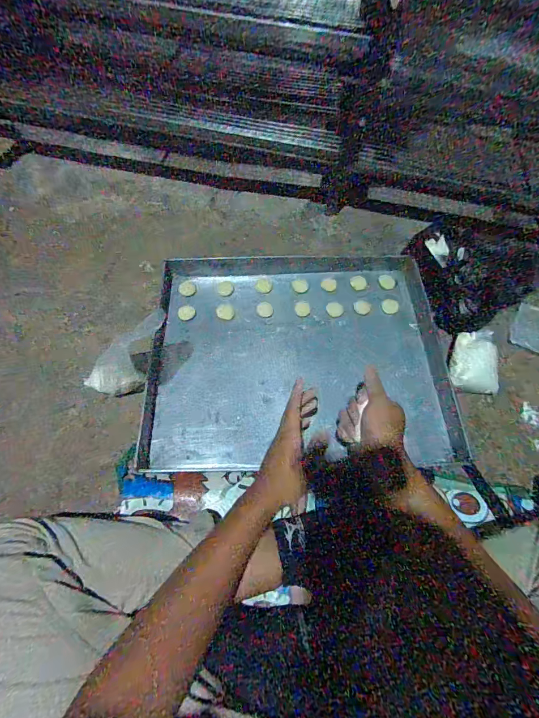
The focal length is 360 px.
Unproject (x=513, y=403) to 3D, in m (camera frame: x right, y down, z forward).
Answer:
(0.444, 0.079, 0.673)

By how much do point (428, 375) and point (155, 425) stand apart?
1.612 ft

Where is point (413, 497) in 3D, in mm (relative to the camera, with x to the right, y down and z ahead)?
(169, 163, 439)

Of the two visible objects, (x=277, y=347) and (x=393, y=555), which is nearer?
(x=393, y=555)

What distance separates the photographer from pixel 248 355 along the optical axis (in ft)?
2.258

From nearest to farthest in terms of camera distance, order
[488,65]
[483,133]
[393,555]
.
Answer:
[393,555]
[488,65]
[483,133]

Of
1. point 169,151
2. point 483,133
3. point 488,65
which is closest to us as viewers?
point 488,65

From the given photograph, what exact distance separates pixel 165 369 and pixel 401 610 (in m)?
0.487

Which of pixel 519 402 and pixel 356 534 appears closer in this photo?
pixel 356 534

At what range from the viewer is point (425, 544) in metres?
0.417

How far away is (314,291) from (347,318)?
87 mm

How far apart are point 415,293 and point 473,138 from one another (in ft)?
0.950

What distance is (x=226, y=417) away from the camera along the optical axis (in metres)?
0.634

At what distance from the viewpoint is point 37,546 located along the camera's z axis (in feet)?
1.343

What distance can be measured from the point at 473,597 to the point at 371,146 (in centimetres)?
77.4

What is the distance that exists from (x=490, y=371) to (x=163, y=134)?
0.849m

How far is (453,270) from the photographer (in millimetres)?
726

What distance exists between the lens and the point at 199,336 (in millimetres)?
703

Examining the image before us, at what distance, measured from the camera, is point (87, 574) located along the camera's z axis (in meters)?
0.412

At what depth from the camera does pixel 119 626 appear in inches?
15.73

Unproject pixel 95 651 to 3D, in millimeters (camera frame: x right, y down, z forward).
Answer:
(-179, 299, 379)

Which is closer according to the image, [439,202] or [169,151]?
[439,202]

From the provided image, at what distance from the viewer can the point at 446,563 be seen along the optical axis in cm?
39.8
